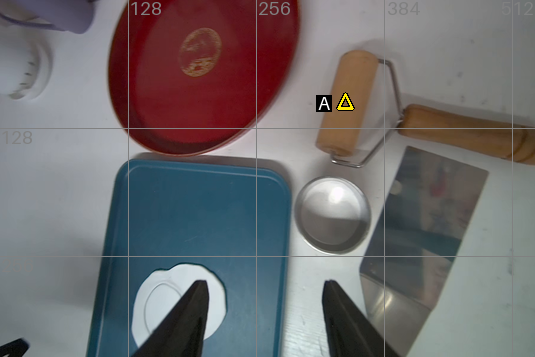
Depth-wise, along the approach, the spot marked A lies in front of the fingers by 0.144 m.
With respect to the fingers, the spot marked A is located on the right.
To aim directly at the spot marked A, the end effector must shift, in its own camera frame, up.
